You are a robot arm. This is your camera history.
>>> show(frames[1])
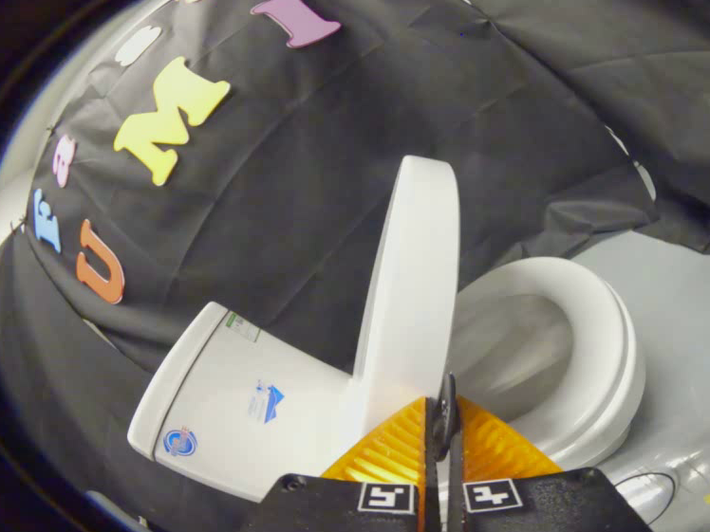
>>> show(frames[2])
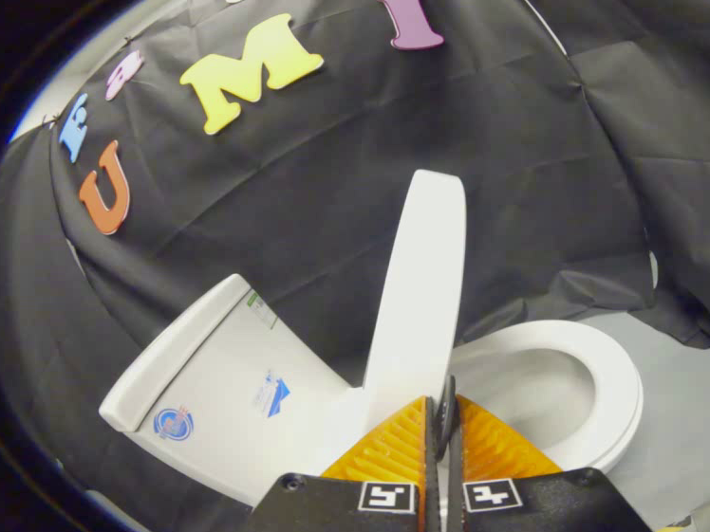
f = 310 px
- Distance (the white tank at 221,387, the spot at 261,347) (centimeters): 12.2
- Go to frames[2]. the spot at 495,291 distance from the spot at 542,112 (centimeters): 69.0
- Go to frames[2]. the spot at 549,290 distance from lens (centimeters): 91.2
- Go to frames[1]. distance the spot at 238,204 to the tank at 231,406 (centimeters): 67.1
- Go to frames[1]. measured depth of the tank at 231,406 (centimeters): 38.2
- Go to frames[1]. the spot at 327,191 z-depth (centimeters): 86.1
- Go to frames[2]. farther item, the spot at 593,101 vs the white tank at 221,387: spot at 593,101
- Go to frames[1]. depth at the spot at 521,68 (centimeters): 52.7
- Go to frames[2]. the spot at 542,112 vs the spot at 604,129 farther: spot at 542,112
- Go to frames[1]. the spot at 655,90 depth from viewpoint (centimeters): 23.5
